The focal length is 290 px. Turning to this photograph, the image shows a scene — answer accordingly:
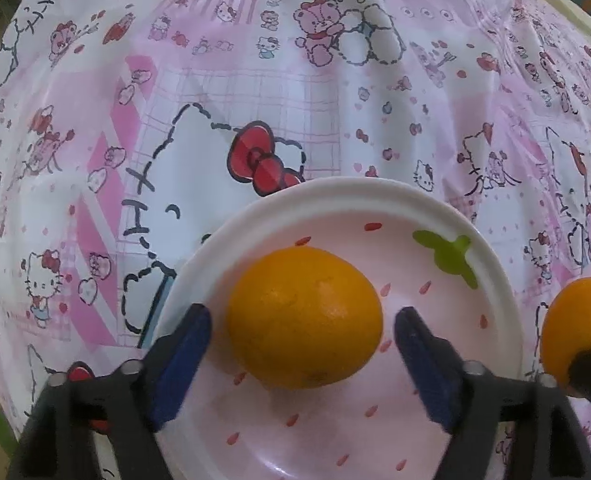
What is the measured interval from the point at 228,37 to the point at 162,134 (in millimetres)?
91

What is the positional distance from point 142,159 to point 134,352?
0.097 meters

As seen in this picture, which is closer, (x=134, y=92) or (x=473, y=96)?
(x=134, y=92)

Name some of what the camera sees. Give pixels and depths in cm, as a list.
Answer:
- round orange [304, 317]: 8.9 cm
- pink-spotted white plate [504, 290]: 13.5 cm

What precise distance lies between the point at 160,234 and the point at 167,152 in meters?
0.045

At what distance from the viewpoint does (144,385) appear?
0.066 metres

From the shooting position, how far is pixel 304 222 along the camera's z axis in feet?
0.442

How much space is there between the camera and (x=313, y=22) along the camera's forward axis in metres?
0.173

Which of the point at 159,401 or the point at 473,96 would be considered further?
the point at 473,96

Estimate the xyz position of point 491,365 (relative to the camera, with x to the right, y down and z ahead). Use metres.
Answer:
(0.119, 0.077, 0.132)

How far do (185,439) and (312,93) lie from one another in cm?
20.0

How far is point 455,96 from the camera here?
0.179m

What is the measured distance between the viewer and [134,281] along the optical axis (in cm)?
12.0

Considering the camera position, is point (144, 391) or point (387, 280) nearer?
point (144, 391)

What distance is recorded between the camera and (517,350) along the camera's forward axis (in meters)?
0.126

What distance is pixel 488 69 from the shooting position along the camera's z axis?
173 mm

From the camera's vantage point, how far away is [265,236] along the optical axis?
0.128 metres

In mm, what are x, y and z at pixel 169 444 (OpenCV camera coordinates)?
(-56, 90, 93)
